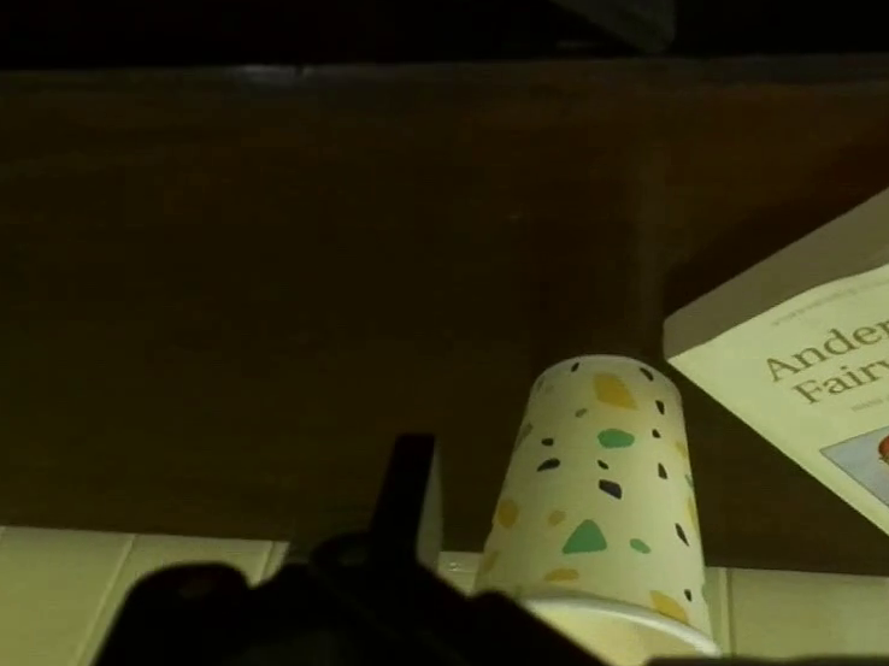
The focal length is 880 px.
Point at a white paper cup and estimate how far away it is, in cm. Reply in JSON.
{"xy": [593, 552], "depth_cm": 25.8}
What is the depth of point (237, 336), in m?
0.35
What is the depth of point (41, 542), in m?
0.50
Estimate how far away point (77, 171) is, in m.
0.29
